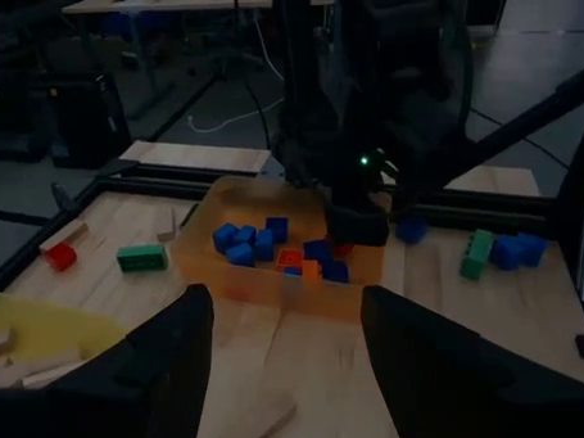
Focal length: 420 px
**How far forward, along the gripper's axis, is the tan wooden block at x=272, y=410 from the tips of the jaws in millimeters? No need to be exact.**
219 mm

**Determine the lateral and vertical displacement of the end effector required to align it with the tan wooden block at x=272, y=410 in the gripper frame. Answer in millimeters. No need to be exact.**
right by 7 mm; down by 237 mm

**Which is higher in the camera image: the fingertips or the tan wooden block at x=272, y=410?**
the fingertips

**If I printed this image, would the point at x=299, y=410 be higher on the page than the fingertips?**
no

